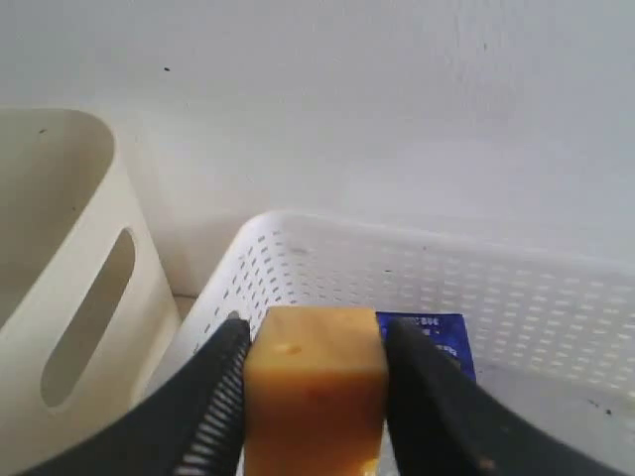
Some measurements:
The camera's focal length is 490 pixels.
[INFO] the spot at pixel 388,192 camera depth: 233 mm
[INFO] range to the spot at pixel 196,221: 275 mm
[INFO] larger camera distance the spot at pixel 532,386 or the spot at pixel 507,98: the spot at pixel 532,386
[INFO] the spot at pixel 273,62 z distance from camera: 198 mm
[INFO] the spot at pixel 193,189 z distance from camera: 258 mm
[INFO] 3D distance between the spot at pixel 196,221 and the spot at pixel 468,169: 148 mm
